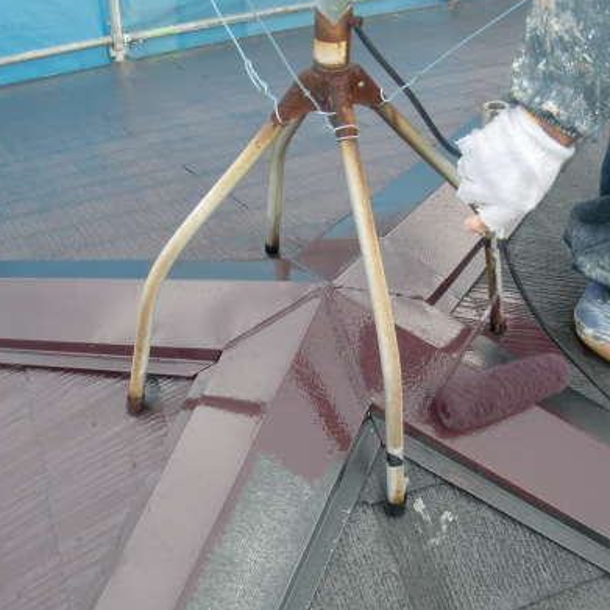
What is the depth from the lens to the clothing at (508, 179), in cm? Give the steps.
Edge pixels: (541, 124), (466, 228)
Physical size across the view ≈ 14.3 cm
Apparent size = √((541 - 466)² + (228 - 124)²) = 128 px
Focal length ≈ 1100 px
Distance from the camera = focal length × physical size / apparent size = 1100 × 14.3 / 128 = 122.9 cm
